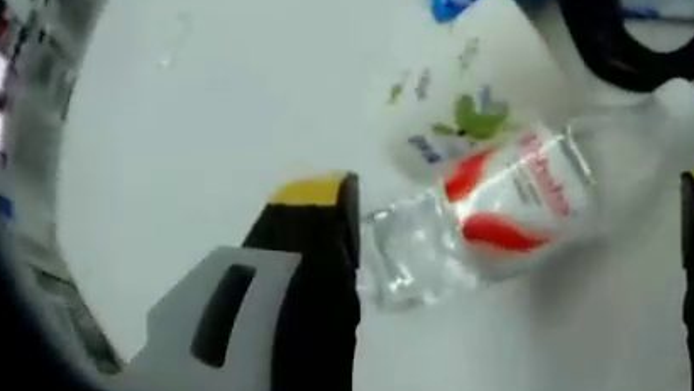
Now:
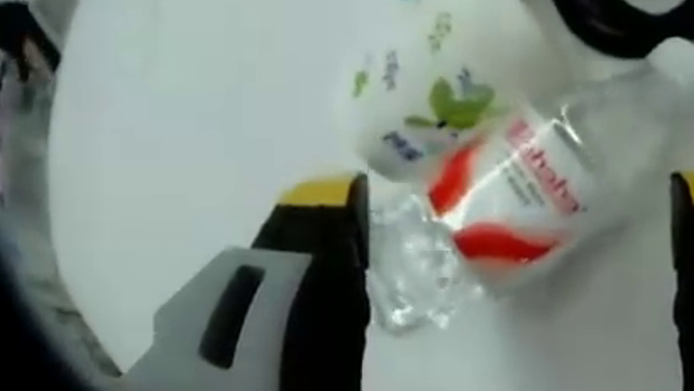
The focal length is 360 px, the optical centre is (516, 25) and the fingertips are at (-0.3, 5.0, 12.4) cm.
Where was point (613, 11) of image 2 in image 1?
[624, 48]
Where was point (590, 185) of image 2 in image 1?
[582, 193]
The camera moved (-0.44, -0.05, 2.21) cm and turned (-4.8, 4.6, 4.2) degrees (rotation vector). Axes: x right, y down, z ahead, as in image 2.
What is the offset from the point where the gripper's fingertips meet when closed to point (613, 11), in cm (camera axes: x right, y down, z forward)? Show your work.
Same point in image 1: (624, 48)
Lens distortion: too large to triangulate
Estimated depth ≈ 17.0 cm
Right of the camera = (x − centre x) × depth / focal length = (613 − 516) × 17.0 / 360 = 4.6 cm
Down from the camera = (y − centre y) × depth / focal length = (11 − 25) × 17.0 / 360 = -0.7 cm
From the fingertips = (right, down, depth) − fingertips = (4.6, -0.7, 17.0) − (-0.3, 5.0, 12.4) = (4.9, -5.7, 4.6) cm
Between the fingers? no
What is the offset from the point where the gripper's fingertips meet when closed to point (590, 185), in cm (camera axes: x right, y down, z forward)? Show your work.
Same point in image 1: (582, 193)
Lens distortion: too large to triangulate
Estimated depth ≈ 10.5 cm
Right of the camera ≈ 2.3 cm
Down from the camera ≈ 5.1 cm
From the fingertips = (right, down, depth) − fingertips = (2.3, 5.1, 10.5) − (-0.3, 5.0, 12.4) = (2.6, 0.1, -1.9) cm
Between the fingers? maybe
